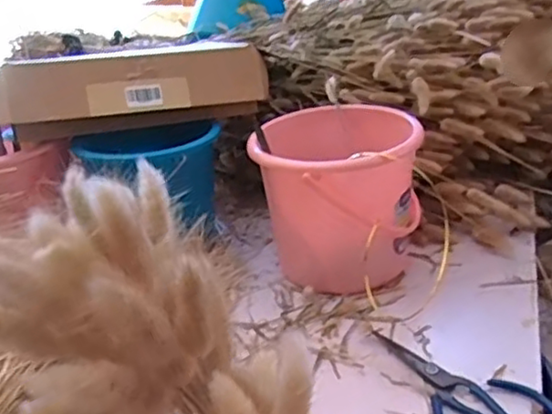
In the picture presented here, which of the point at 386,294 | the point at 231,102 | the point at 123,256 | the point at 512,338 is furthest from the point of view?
the point at 231,102

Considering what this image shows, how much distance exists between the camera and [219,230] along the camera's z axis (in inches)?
40.11

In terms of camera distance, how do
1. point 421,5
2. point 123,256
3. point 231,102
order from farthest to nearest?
point 421,5 → point 231,102 → point 123,256

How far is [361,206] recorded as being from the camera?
774 mm

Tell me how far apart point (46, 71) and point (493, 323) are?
63.5 centimetres

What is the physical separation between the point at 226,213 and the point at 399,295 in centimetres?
35.9

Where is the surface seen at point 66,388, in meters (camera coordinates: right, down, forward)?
(-0.076, 0.066, 0.239)

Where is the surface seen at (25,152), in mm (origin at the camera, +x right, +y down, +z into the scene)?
(-327, -71, 858)

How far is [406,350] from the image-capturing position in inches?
29.10

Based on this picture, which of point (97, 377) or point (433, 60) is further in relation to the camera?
point (433, 60)

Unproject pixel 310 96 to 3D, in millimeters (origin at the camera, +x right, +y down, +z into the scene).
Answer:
(55, -178, 1079)

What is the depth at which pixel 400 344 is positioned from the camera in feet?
2.46

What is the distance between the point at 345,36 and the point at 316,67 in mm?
74

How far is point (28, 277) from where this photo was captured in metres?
0.25

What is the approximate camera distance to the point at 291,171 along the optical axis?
2.505 ft

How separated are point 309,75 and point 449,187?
0.30 m

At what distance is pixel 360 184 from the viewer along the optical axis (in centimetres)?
76.1

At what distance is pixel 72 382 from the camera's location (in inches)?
9.47

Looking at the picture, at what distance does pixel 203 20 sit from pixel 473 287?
807mm

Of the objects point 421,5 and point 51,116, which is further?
point 421,5

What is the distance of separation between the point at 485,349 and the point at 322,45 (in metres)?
0.56

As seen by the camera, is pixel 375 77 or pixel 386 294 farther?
pixel 375 77

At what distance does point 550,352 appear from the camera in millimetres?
789
